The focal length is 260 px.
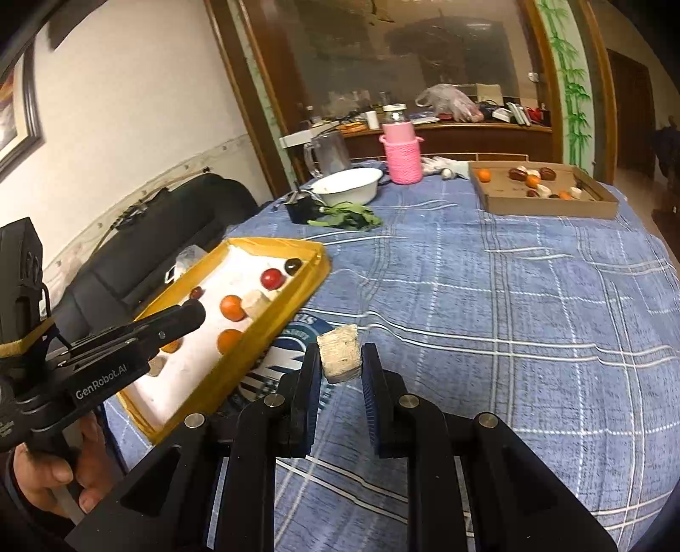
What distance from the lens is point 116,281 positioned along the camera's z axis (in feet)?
2.57

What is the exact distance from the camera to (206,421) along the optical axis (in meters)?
0.06

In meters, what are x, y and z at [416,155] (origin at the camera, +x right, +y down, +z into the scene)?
(0.172, -0.279, 0.504)

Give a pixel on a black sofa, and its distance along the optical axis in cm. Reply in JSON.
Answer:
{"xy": [148, 237], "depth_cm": 91.6}

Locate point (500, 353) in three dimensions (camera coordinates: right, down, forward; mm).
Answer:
(144, 62, 193)

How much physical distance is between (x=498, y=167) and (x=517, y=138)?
378 millimetres

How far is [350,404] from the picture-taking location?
19.9 cm

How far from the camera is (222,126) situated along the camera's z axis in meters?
1.30

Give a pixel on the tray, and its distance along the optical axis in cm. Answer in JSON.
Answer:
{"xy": [293, 297], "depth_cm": 29.7}

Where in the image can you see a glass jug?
(327, 155)

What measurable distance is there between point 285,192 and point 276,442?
1.62 m

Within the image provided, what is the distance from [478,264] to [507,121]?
787mm

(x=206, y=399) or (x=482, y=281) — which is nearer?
(x=206, y=399)

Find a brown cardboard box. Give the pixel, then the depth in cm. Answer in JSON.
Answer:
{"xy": [548, 206], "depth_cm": 31.0}

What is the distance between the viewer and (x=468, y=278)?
0.28 m

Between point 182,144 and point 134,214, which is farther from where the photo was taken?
point 182,144

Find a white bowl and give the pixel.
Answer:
[346,184]

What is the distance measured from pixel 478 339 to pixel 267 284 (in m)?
0.27

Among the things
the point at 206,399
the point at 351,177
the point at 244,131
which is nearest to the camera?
the point at 206,399

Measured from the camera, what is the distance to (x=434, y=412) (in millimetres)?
68

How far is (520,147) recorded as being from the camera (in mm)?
645

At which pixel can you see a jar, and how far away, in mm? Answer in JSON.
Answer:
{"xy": [401, 155], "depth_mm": 499}

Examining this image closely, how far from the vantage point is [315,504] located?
0.14 metres
